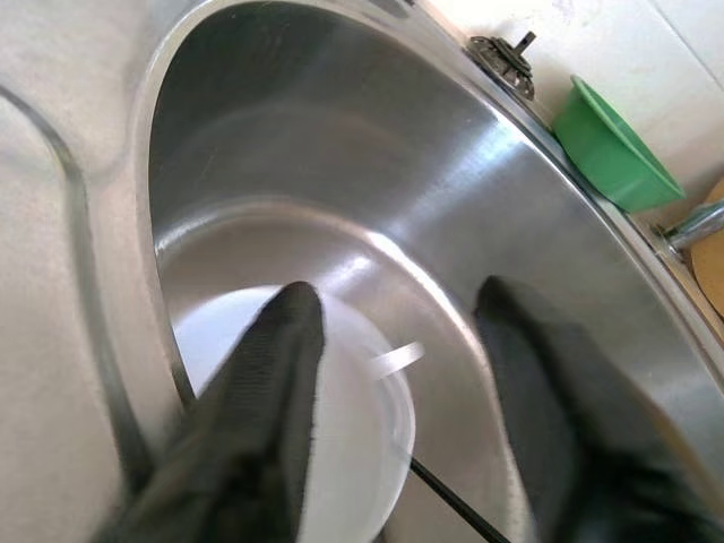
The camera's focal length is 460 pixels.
In camera coordinates, the point at column 28, row 155 has a depth of eighty-nine millimetres.
The camera is separated from the point at column 441, row 187 by three hundred seventy-two millimetres.
Comparing how far the point at column 235, row 226 and the point at column 417, row 270 are from the camera, the nearer is the point at column 235, row 226.
Comparing how far the point at column 310, row 132 and the point at column 44, row 344 are from the camera, the nearer is the point at column 44, row 344.
The actual distance between the point at column 701, row 282 and the point at column 235, row 226 is close to four hundred twenty-one millimetres.
